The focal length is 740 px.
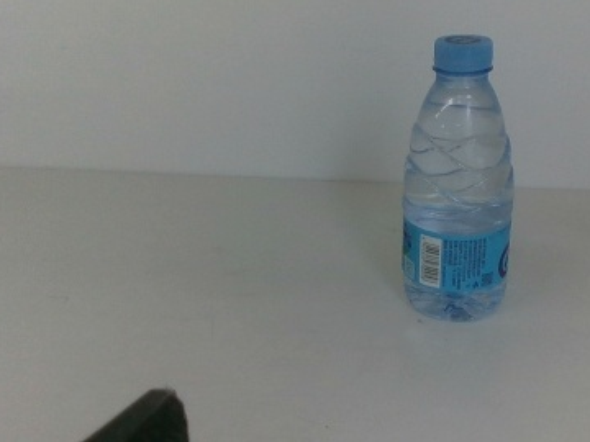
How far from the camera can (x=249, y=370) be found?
0.411m

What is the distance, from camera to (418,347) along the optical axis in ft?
1.370

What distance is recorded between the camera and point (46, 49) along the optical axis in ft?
2.186

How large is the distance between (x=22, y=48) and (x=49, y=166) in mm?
109

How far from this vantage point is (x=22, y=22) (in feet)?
2.162

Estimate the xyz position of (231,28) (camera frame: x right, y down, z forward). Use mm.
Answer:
(-51, -157, 621)

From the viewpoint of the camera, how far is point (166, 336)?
0.448 metres

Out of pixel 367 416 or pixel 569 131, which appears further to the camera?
pixel 569 131

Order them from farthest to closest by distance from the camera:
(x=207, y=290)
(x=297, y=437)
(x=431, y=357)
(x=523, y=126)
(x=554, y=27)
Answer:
(x=523, y=126)
(x=554, y=27)
(x=207, y=290)
(x=431, y=357)
(x=297, y=437)

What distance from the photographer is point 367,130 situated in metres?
0.634

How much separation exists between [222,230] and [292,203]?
0.072 m

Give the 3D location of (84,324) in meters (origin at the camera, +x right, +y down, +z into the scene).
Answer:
(-0.127, 0.064, 0.468)

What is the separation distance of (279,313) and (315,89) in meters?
0.236

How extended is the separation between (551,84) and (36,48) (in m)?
0.434

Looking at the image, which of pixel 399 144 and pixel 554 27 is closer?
pixel 554 27

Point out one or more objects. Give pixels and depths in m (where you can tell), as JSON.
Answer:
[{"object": "water bottle", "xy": [459, 184]}, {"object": "table", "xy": [95, 306], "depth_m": 0.485}]

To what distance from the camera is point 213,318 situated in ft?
1.521

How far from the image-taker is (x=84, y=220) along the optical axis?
611mm
